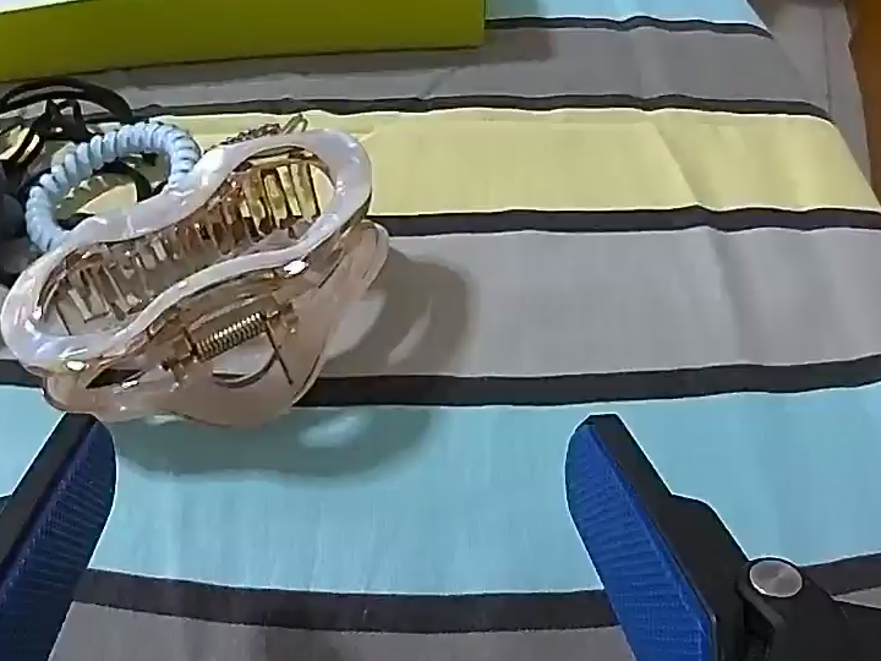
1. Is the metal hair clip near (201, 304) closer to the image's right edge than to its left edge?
No.
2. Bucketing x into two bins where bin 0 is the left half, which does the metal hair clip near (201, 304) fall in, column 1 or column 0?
Column 0.
